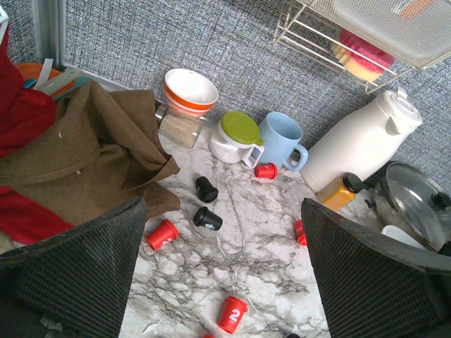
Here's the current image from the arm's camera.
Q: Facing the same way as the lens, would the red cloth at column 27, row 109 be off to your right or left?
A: Left
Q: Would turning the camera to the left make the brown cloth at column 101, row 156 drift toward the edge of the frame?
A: No
